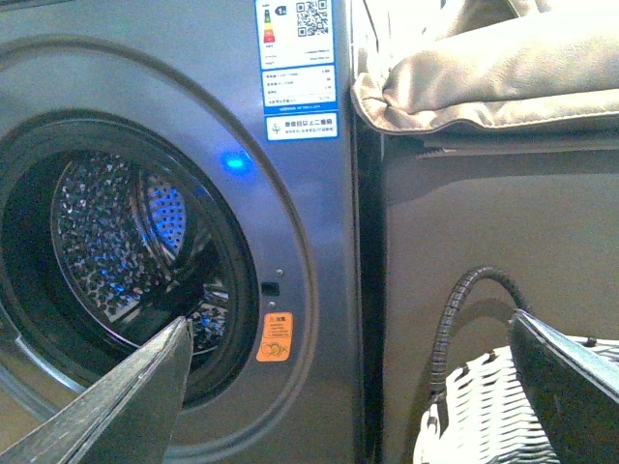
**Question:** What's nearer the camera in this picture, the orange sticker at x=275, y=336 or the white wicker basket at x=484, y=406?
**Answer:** The white wicker basket

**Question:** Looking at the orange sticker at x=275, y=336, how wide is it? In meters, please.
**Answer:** 0.032 m

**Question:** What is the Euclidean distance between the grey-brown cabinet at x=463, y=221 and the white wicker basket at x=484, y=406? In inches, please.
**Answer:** 6.3 in

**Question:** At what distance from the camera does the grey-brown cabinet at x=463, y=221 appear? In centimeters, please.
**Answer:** 33.8 cm

